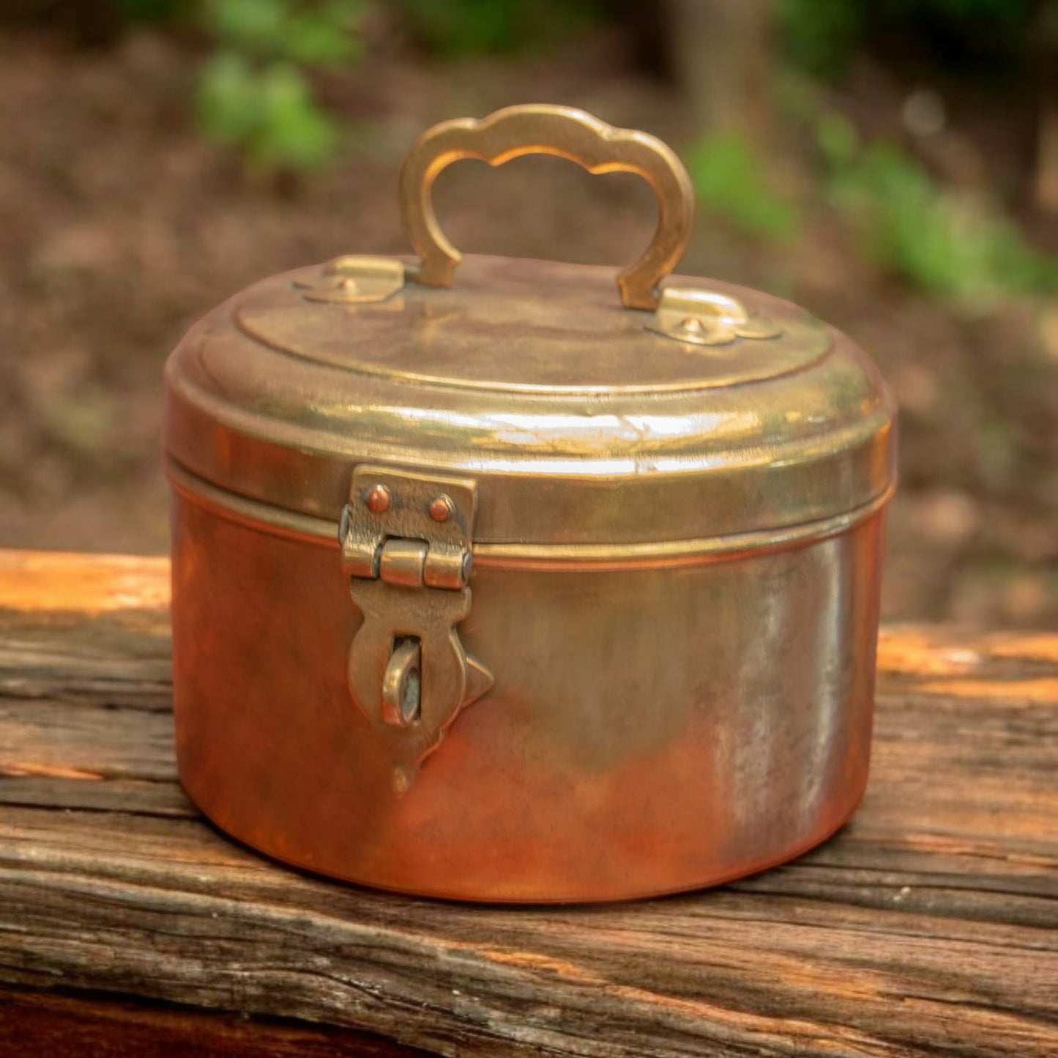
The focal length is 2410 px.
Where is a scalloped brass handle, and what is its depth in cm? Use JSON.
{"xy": [559, 143], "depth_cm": 56.0}
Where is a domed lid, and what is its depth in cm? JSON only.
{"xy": [535, 377], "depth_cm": 52.6}
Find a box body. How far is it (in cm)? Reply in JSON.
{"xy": [564, 716], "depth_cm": 52.8}
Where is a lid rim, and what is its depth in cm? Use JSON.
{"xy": [535, 553], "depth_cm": 51.5}
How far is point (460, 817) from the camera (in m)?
0.537
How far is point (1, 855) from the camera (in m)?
0.574
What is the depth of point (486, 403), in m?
0.517
